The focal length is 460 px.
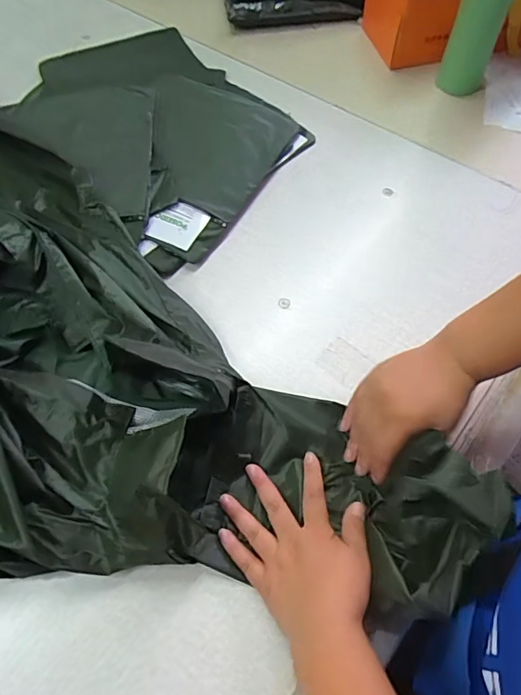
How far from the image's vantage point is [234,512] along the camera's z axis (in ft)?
1.462

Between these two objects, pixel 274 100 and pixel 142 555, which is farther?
pixel 274 100

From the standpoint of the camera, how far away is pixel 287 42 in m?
0.892

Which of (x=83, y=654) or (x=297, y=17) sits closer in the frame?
(x=83, y=654)

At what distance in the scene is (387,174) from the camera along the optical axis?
67.2 centimetres

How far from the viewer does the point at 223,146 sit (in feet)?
2.165

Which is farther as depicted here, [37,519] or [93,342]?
[93,342]

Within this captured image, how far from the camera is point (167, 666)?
40.0cm

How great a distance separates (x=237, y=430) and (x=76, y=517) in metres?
0.168

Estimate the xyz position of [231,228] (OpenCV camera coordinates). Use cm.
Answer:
(-3.9, -16.0, 61.5)

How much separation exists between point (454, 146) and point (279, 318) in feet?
1.348

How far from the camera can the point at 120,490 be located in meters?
0.410

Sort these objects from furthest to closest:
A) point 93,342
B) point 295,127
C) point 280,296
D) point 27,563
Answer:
1. point 295,127
2. point 280,296
3. point 93,342
4. point 27,563

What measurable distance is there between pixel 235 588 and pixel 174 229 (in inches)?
16.50

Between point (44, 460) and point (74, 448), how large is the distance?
0.117 feet

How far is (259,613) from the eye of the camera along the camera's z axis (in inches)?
16.17

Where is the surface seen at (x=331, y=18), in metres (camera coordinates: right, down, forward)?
(0.134, -0.622, 0.856)

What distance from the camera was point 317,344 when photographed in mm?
543

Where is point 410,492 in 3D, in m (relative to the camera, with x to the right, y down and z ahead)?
(0.128, 0.124, 0.401)

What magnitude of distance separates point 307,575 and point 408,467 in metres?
0.124

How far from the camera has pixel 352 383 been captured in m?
0.516

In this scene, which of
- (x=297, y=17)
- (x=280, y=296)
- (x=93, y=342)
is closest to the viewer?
(x=93, y=342)

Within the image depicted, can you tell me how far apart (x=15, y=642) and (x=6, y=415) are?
20.0cm
